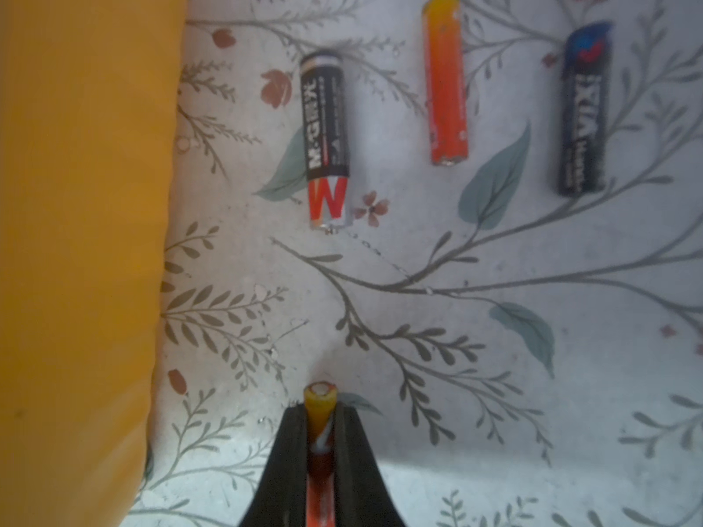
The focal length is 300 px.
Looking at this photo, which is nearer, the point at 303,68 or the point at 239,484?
the point at 303,68

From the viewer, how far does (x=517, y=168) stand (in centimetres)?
9.8

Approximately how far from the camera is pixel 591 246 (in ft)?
0.328

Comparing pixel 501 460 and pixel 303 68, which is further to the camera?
pixel 501 460

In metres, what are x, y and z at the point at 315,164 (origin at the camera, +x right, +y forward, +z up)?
(-0.011, 0.087, 0.027)

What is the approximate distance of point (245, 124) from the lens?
9.8 cm

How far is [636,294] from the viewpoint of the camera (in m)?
0.101

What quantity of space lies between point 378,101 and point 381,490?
0.326 feet

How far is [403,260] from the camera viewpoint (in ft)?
0.331

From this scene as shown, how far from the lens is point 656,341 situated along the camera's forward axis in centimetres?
10.2

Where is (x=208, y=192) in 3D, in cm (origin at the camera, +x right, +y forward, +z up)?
(-5.1, 10.0, 2.4)

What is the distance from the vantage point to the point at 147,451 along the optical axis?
0.358ft

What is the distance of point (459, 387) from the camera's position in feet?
0.343

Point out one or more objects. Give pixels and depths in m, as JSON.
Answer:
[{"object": "held battery", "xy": [319, 398], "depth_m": 0.092}]

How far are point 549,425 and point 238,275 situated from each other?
114 millimetres

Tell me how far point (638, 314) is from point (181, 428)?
0.160m

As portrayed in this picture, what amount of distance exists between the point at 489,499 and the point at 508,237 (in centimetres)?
8.3
